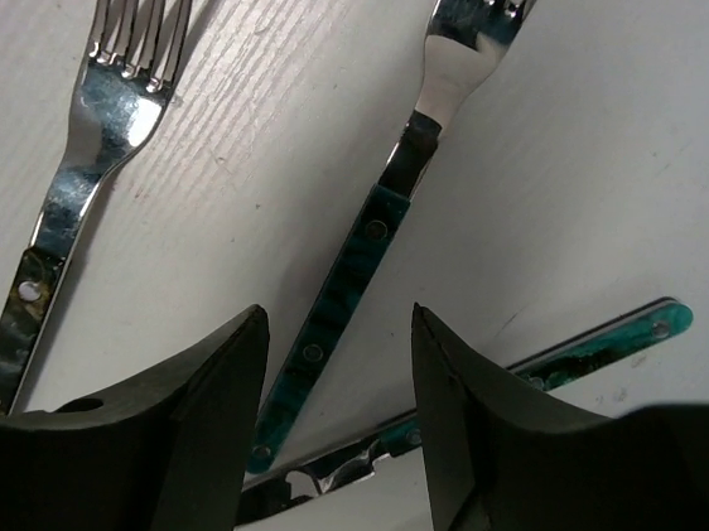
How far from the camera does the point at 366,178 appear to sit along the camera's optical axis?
0.151m

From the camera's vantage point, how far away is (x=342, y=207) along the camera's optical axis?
0.506 feet

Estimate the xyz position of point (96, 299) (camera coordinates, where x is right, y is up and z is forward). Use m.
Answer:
(-0.085, -0.011, 0.162)

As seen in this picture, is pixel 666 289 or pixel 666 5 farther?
pixel 666 289

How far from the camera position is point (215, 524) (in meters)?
0.095

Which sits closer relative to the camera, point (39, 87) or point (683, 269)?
point (39, 87)

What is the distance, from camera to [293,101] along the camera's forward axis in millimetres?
143

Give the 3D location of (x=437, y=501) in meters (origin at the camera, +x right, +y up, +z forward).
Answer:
(0.018, -0.050, 0.105)

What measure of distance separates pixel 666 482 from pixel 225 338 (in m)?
0.096

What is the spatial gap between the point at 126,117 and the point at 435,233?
9.8 cm

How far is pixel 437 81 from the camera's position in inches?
5.59

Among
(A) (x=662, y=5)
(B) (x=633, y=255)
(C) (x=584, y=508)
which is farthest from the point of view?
(B) (x=633, y=255)

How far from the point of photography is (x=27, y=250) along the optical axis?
14.6cm

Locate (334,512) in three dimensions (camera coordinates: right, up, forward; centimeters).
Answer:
(-0.8, -9.9, 19.7)

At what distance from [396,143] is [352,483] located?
5.13 inches

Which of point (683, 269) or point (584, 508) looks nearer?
point (584, 508)

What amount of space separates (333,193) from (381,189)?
0.055ft

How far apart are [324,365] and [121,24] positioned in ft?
0.381

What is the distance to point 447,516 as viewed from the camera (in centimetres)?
9.3

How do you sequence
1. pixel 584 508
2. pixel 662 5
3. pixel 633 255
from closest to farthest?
pixel 584 508
pixel 662 5
pixel 633 255

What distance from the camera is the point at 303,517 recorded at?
19.8 cm

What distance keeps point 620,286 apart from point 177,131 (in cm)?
15.2

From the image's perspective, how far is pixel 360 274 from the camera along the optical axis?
15.2cm
